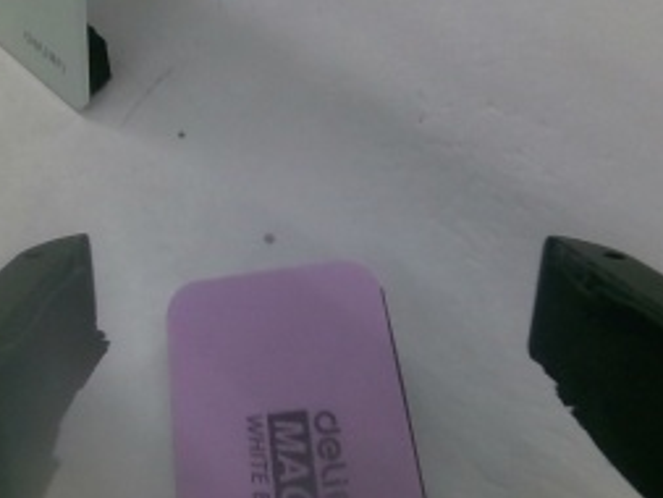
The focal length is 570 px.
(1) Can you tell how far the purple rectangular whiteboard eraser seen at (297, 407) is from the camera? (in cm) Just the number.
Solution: 12.1
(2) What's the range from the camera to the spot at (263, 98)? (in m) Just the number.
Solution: 0.185
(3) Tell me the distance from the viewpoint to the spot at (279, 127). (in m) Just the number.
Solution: 0.181
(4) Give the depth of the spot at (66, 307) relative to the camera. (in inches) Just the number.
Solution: 3.3
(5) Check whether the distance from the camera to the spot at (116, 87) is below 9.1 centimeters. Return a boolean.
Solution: false
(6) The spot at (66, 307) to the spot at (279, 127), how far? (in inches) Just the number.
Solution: 4.4
